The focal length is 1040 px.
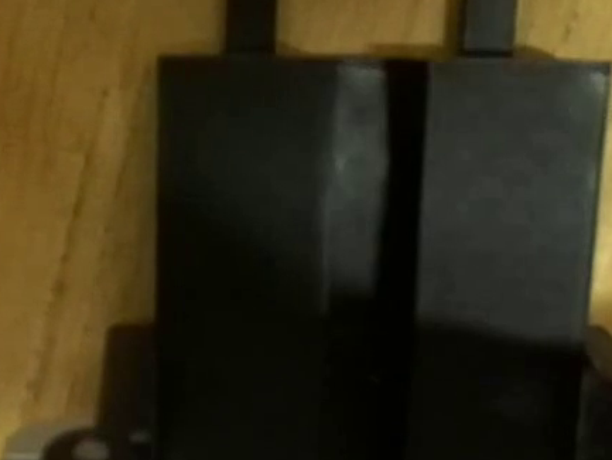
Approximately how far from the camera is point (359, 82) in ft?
0.496

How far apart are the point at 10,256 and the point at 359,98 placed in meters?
0.059

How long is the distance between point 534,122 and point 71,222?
7.0cm

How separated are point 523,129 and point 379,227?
2.4 cm

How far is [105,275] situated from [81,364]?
1.5 centimetres

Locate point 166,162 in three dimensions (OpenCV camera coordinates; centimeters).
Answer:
(-2.0, -1.0, 14.4)

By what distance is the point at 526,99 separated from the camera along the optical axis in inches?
5.80

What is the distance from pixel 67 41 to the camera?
15.2 centimetres

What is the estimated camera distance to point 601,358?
157 mm

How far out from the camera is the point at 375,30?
16.1 centimetres

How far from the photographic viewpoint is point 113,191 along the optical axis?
158 millimetres

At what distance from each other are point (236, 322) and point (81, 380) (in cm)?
3.2

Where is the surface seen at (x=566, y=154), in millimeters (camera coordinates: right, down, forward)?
(35, -10, 149)

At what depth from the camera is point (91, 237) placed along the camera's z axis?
0.159 metres

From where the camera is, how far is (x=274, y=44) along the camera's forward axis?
0.507 ft

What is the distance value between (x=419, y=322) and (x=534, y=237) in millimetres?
20

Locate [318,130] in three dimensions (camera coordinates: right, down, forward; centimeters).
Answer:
(0.1, -1.4, 14.7)

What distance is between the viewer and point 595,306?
0.586 feet
